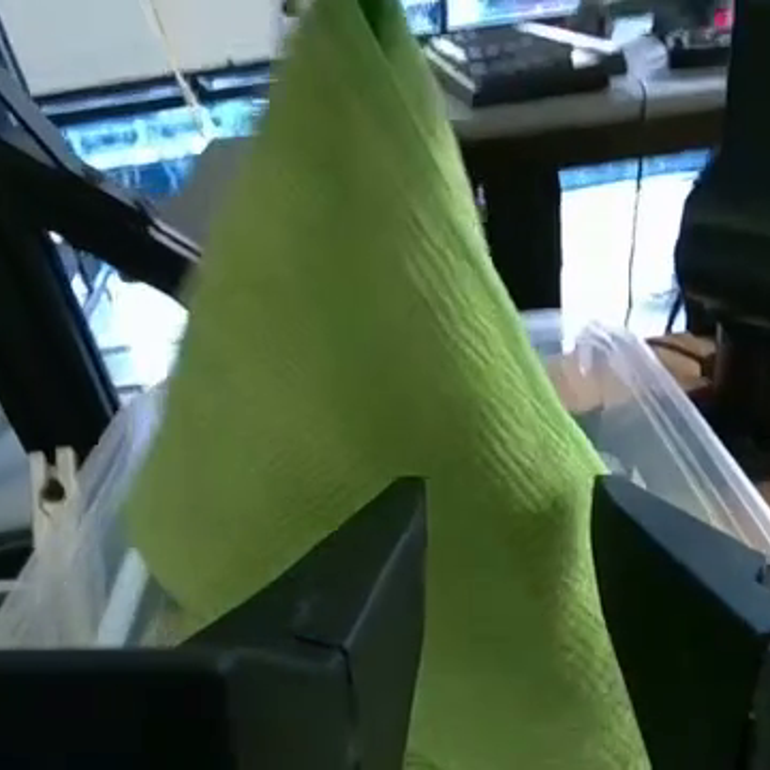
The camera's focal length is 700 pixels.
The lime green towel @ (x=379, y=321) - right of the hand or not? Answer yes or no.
no
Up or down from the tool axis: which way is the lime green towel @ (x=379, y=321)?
up
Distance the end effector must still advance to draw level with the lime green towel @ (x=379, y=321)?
approx. 1.8cm
